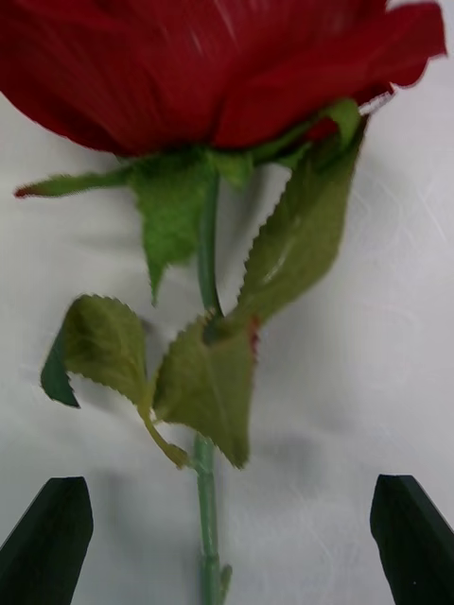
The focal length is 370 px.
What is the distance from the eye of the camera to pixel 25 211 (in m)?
0.107

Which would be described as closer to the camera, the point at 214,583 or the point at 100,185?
the point at 100,185

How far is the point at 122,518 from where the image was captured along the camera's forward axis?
12.3 cm

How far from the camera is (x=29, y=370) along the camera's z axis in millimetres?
115

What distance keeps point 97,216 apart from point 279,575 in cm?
13.3

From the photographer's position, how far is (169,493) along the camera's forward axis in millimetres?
122

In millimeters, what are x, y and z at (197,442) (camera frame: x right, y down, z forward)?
(-8, 44, 117)

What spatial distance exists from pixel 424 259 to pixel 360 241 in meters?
0.020

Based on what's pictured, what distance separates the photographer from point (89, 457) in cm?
12.0

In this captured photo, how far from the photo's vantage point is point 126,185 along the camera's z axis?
10.4 cm

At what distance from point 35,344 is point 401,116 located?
0.126 metres

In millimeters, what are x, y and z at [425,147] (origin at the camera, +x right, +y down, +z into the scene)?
(57, -44, 104)

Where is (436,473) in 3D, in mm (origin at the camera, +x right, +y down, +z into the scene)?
(70, 55, 120)

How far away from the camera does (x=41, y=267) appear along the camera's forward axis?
11.0 centimetres

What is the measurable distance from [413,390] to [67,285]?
0.111 meters

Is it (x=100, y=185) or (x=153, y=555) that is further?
(x=153, y=555)

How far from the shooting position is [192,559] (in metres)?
0.125

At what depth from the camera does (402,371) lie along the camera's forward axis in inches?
4.51

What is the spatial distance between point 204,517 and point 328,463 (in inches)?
1.76

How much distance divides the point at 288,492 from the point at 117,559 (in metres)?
0.063
